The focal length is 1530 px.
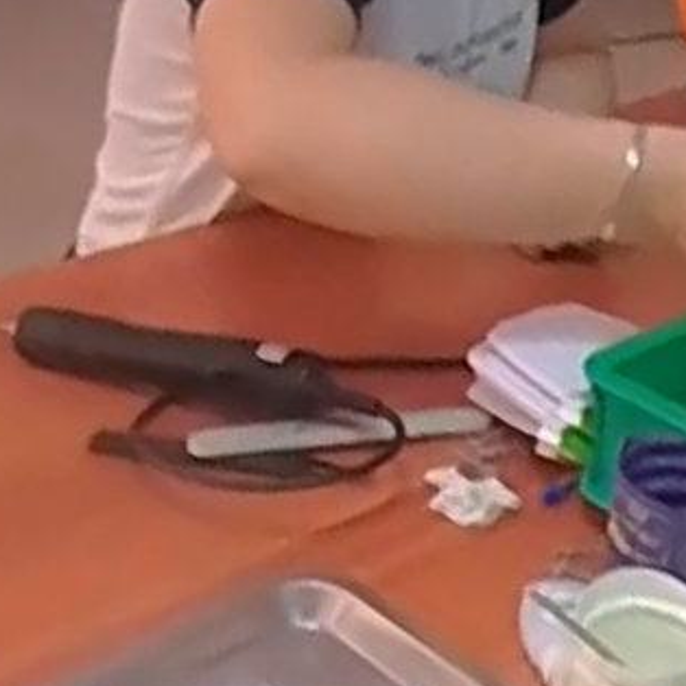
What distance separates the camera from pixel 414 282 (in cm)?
107.5

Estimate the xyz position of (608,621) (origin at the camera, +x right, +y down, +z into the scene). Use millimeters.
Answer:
(113, 119, 650)

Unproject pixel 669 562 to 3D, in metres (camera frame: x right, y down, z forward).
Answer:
(0.140, 0.094, 0.648)

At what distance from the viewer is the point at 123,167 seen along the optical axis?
1171 millimetres

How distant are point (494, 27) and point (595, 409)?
0.460 m

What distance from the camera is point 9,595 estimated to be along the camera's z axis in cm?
74.7

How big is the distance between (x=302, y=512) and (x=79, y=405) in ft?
0.521

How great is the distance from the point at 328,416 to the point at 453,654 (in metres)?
0.188

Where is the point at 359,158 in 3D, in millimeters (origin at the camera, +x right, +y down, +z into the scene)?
(8, -93, 771)

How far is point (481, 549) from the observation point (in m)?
0.774

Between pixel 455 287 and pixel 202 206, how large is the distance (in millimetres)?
197

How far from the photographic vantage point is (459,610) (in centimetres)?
73.5

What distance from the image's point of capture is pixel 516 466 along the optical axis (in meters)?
0.852

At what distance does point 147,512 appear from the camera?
2.634ft

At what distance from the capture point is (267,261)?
44.84 inches

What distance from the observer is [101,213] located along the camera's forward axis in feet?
3.964

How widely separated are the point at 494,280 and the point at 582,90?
28.3cm
